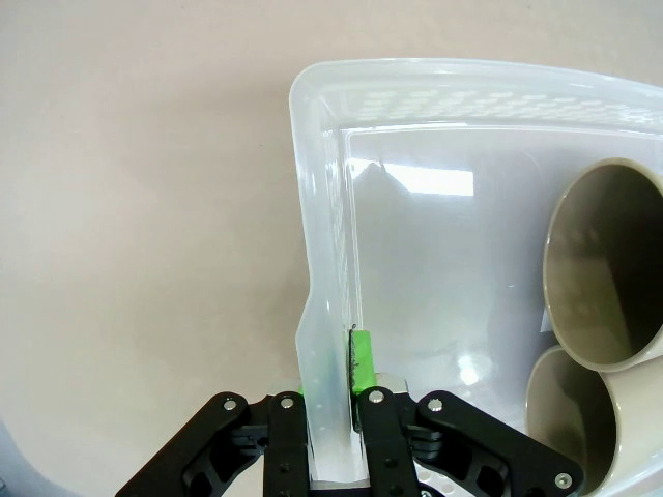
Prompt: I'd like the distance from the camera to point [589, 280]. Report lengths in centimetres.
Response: ~16.2 centimetres

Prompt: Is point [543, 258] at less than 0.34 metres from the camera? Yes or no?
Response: Yes

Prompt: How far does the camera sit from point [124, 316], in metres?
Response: ~0.218 metres

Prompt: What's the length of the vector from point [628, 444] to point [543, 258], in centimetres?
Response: ~10.0 centimetres

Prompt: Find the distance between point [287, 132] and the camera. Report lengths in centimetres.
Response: ~17.6 centimetres

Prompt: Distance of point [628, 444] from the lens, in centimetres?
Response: ~10.4 centimetres

